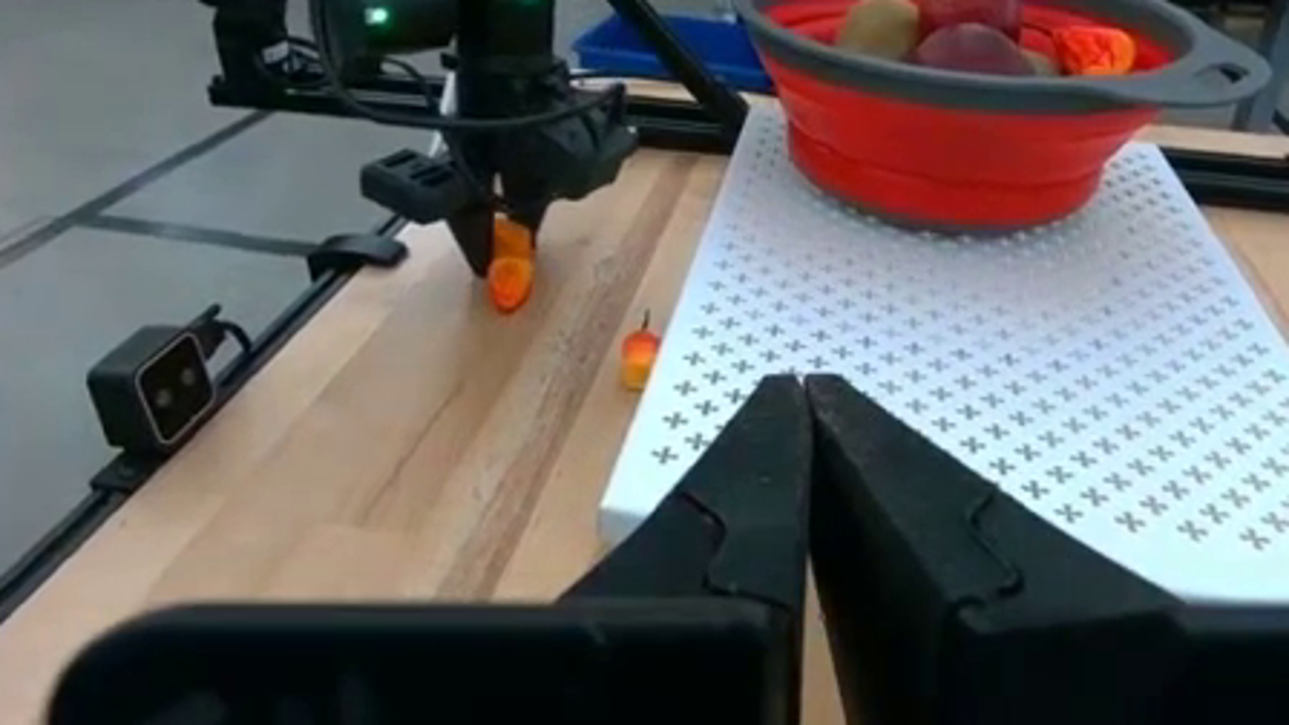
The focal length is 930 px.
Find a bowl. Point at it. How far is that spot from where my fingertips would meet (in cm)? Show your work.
Where the fingertips would meet: pixel (799, 415), depth ≈ 10.9 cm
Bowl: pixel (948, 148), depth ≈ 34.5 cm
Forward = object depth - fingertip depth = 34.5 - 10.9 = 23.6 cm
Right of the fingertips ≈ 7.8 cm
Down from the fingertips ≈ -5.9 cm
Distance = √(forward² + right² + down²) = √(23.6² + 7.8² + (-5.9)²) = 25.5 cm
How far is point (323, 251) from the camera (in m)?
0.623
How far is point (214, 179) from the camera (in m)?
2.768
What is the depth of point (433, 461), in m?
0.458
